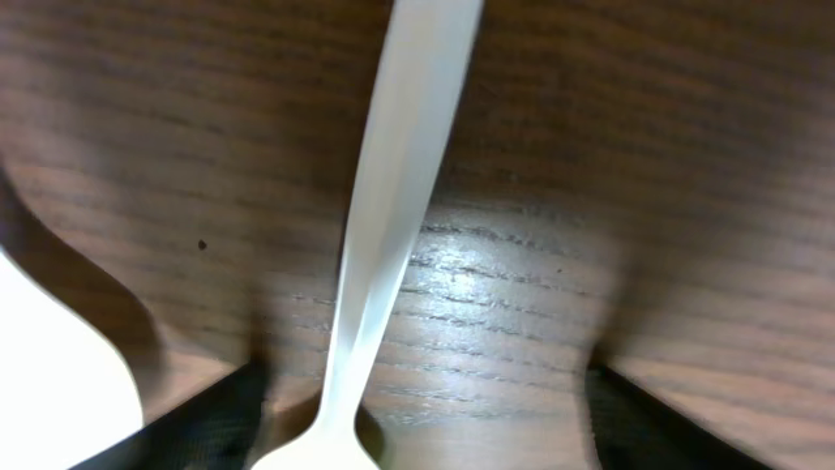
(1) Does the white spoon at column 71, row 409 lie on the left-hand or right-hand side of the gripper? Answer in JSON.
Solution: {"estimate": "left"}
